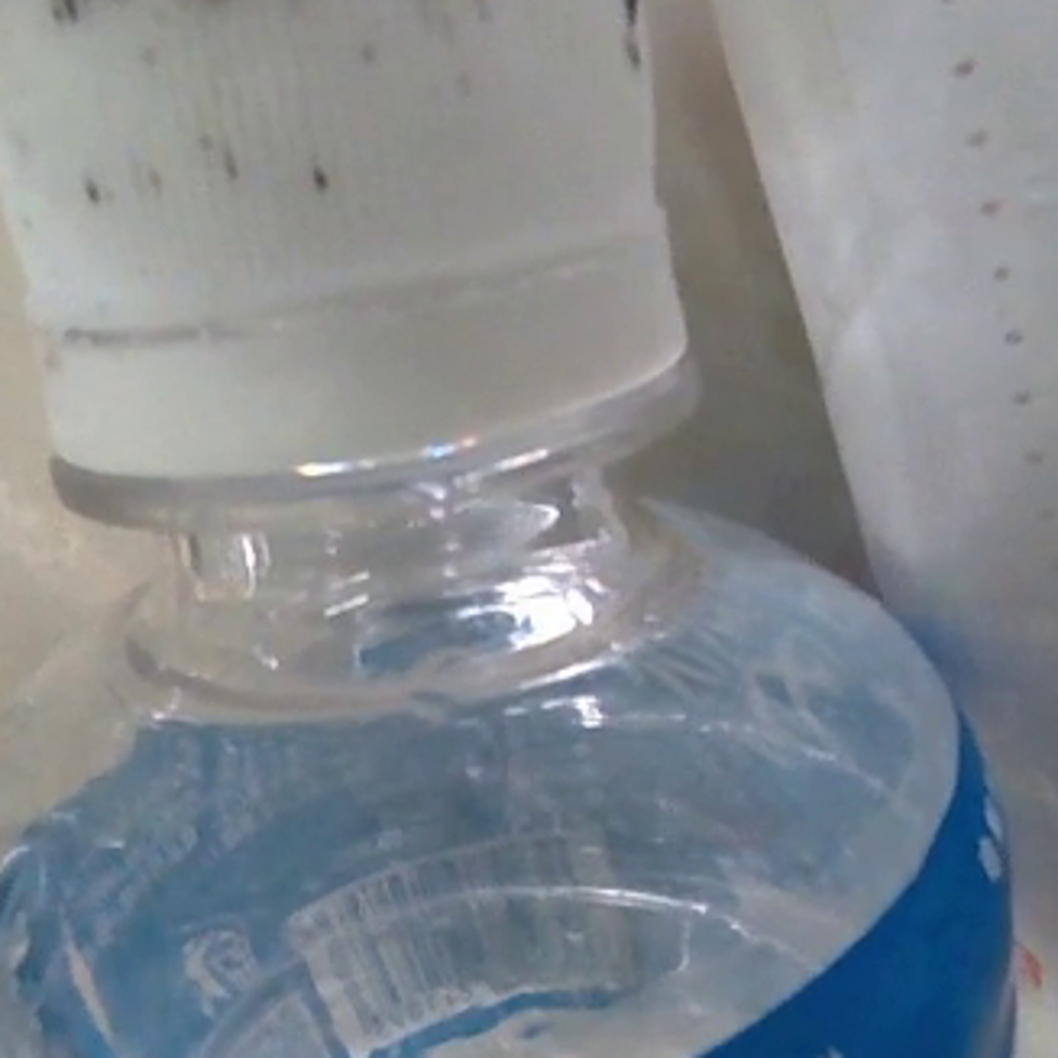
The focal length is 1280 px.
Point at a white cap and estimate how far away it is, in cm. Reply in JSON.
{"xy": [325, 156], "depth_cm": 5.7}
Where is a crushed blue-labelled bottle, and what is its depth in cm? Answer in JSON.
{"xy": [477, 988], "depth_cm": 5.6}
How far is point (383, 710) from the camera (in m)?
0.065
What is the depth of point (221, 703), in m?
0.068
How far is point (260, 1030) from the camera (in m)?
0.057
